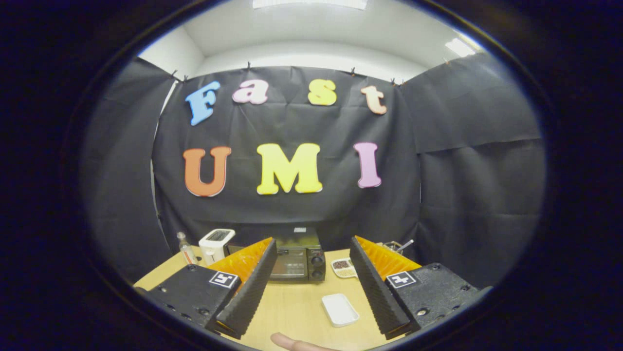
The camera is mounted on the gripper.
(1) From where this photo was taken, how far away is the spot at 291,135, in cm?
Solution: roughly 84.5 cm
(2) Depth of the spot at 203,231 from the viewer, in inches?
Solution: roughly 26.2 in
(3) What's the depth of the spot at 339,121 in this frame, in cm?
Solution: roughly 90.3 cm
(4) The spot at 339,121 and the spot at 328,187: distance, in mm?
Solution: roughly 470 mm
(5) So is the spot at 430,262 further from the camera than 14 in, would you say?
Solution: yep
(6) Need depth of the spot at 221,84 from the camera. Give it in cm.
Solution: roughly 74.1 cm
